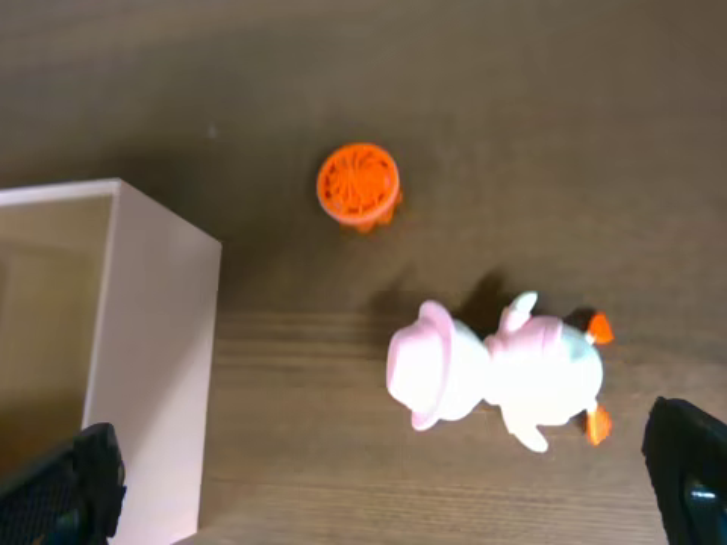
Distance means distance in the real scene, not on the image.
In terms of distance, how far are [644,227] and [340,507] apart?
239mm

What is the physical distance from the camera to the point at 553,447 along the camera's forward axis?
0.266m

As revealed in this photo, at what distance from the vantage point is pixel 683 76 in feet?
0.992

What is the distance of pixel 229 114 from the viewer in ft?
1.218

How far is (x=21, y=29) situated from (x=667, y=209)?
1.825 feet

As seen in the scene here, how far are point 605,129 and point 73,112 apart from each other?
0.411m

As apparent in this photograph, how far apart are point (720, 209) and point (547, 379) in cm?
15.0

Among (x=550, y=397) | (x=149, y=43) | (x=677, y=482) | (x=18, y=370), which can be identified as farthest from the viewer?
(x=149, y=43)

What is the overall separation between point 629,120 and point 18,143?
47.4cm

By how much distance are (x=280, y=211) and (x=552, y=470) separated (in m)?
0.230

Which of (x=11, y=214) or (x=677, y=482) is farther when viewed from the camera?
(x=11, y=214)

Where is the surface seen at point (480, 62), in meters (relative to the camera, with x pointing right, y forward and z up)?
(0.080, 0.335, 0.144)

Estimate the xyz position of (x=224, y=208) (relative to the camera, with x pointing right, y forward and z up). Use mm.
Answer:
(-99, 351, 46)

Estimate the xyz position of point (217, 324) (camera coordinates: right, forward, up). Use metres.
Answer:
(-0.098, 0.329, -0.035)

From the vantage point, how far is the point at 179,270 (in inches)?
11.50

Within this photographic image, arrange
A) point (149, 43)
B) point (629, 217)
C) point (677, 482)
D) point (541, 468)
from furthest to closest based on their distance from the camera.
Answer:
point (149, 43), point (629, 217), point (541, 468), point (677, 482)

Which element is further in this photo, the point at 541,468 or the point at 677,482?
the point at 541,468

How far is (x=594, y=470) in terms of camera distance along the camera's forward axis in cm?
25.9

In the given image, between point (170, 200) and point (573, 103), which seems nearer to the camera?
point (573, 103)

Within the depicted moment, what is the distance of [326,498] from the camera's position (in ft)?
0.936

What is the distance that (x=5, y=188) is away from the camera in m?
0.405

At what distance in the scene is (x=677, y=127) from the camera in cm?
29.5

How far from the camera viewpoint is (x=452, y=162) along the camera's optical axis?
0.321 metres
